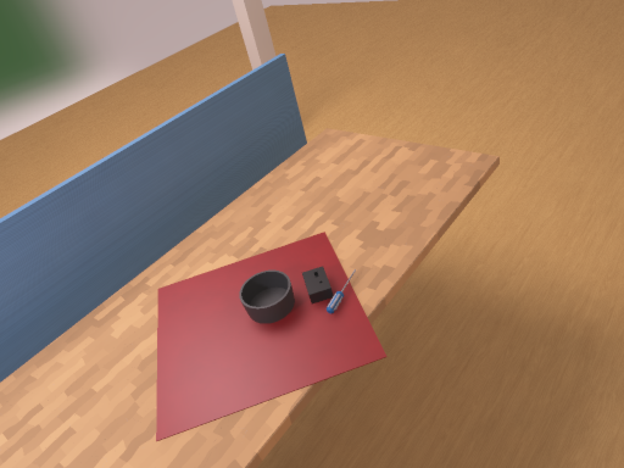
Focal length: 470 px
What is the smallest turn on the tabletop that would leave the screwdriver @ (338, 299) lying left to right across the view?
61 deg
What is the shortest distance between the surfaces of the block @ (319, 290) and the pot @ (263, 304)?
2.8 cm
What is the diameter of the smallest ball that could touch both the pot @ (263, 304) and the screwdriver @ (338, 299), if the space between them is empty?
7.4 cm
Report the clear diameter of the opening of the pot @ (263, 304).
9.9 cm
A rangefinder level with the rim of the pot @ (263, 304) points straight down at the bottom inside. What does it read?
4.5 cm
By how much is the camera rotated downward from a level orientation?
37 deg
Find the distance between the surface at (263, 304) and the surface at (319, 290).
12.8 cm
